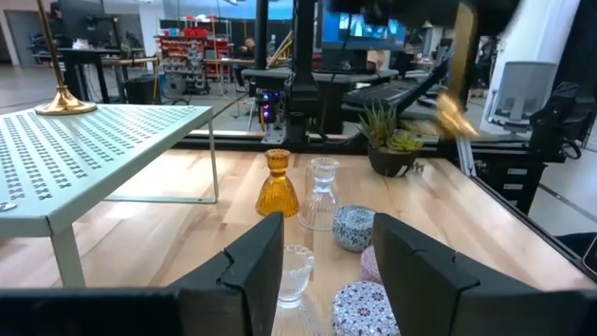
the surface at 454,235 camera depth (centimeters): 44
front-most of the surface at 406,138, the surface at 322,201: surface at 322,201
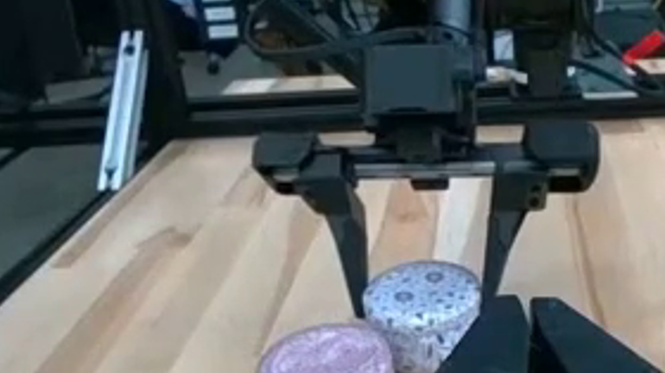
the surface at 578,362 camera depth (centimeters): 8
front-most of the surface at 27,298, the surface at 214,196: surface at 27,298
